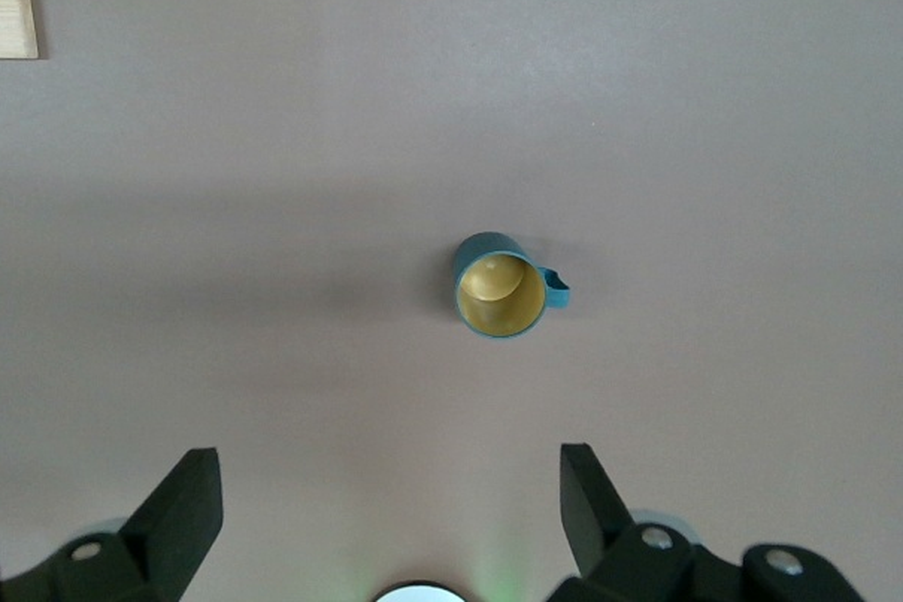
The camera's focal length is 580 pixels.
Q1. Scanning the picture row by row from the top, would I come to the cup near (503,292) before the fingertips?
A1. Yes.

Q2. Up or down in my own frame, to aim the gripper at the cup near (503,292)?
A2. You'd move down.

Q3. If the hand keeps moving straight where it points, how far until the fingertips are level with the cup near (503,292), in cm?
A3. Roughly 43.4 cm.

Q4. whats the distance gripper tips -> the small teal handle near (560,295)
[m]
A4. It's 0.383 m.

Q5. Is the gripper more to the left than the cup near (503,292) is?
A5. yes

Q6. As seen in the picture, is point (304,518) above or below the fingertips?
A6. In the picture, point (304,518) is below the fingertips.

